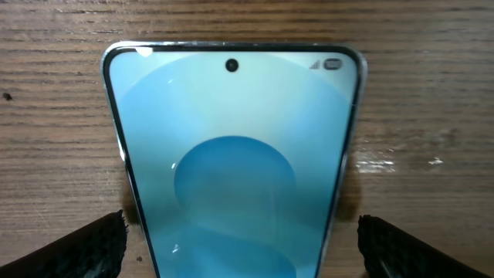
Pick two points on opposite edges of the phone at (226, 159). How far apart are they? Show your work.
Physical size ≈ 7.4 cm
Opposite edges: (123, 159), (346, 159)
Apparent size = 346 - 123 = 223 px
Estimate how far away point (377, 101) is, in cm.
8.1
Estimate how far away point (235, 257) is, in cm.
10.3
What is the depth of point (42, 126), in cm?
8.3
